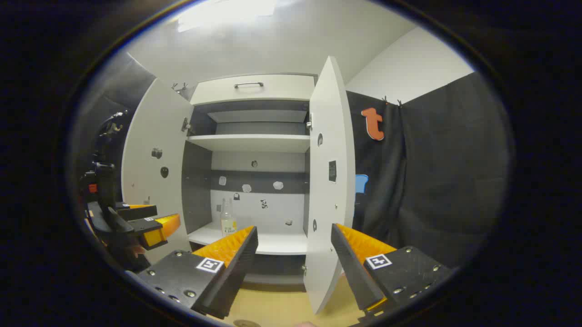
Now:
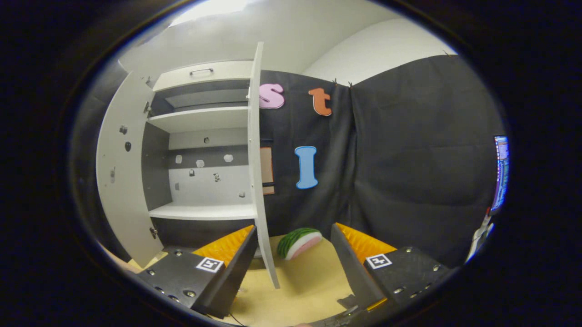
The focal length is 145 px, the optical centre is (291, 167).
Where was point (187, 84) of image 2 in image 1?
[233, 100]
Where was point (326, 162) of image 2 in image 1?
[376, 191]
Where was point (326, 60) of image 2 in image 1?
[368, 74]
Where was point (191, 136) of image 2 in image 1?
[237, 157]
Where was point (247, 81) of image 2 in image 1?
[305, 102]
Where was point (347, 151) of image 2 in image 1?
[396, 178]
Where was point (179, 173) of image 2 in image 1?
[222, 195]
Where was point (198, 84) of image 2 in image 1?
[247, 101]
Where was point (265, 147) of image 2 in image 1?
hidden
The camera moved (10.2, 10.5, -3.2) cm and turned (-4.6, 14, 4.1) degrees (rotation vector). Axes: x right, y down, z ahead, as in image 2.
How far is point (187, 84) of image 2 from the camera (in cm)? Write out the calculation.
In image 1: (233, 100)
Lens distortion: too large to triangulate
Estimated depth ≈ 41.5 cm
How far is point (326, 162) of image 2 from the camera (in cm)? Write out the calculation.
In image 1: (376, 191)
Lens distortion: too large to triangulate
Estimated depth ≈ 96.3 cm
